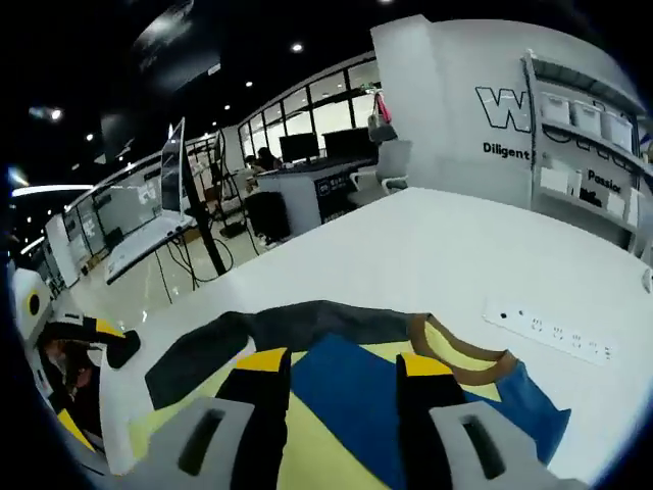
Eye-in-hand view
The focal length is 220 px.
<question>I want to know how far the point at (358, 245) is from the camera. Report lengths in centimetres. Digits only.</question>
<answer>46.4</answer>
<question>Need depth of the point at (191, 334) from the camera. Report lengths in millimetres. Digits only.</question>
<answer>254</answer>
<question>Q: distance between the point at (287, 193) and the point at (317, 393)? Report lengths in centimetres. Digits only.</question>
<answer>223.6</answer>
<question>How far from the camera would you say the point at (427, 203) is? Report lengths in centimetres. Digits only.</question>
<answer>66.1</answer>
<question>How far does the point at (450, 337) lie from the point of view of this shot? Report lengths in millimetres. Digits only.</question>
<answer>222</answer>
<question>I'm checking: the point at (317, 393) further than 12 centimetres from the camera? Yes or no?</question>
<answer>Yes</answer>
